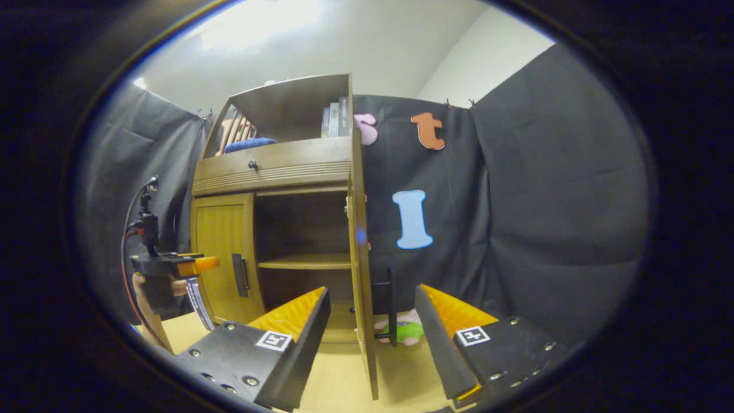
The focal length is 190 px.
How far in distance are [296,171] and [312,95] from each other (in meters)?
0.566

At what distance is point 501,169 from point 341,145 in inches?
33.45

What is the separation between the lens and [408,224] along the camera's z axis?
33.38 inches

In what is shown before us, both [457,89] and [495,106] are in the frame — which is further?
[457,89]

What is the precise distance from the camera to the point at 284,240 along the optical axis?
716 mm

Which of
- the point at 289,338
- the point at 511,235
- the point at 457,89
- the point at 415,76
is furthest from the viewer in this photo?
the point at 415,76

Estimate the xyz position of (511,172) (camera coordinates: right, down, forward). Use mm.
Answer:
(730, -199, 734)

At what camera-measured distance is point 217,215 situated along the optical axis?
422 millimetres

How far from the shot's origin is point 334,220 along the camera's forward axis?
0.756 metres

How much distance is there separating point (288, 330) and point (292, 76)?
242.6 cm

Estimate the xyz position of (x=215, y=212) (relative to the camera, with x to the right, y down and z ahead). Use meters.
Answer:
(-0.445, 0.016, 0.423)

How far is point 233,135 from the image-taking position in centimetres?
66.6

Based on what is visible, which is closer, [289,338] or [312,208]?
[289,338]

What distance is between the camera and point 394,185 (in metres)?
0.893

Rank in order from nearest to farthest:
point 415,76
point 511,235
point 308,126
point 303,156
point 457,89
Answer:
point 303,156 < point 511,235 < point 308,126 < point 457,89 < point 415,76

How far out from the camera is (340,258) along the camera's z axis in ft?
1.854

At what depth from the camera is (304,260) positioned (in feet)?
1.708

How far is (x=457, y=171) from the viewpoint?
919 mm

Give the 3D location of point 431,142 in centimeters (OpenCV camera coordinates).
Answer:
(35.8, -40.9, 95.7)

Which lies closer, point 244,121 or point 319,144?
point 319,144

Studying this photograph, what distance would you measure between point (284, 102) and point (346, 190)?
0.699 metres

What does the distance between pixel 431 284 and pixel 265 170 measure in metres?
0.877

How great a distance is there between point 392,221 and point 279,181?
0.552 metres
